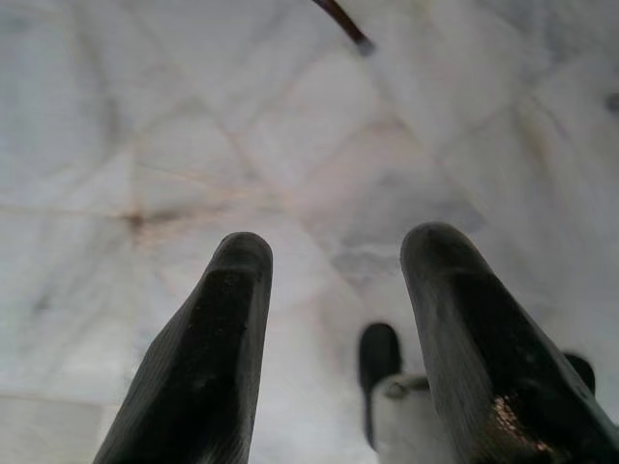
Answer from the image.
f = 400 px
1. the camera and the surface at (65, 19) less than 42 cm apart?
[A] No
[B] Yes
[A] No
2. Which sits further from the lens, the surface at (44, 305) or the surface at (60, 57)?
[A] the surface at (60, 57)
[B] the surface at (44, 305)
[A] the surface at (60, 57)
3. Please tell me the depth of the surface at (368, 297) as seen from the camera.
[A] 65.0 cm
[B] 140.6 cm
[A] 65.0 cm
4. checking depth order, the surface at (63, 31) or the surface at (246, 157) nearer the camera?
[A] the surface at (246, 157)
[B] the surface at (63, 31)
[A] the surface at (246, 157)
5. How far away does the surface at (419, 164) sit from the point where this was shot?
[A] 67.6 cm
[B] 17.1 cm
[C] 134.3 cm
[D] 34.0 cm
[A] 67.6 cm
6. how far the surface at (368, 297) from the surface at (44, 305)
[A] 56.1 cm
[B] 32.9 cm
[A] 56.1 cm
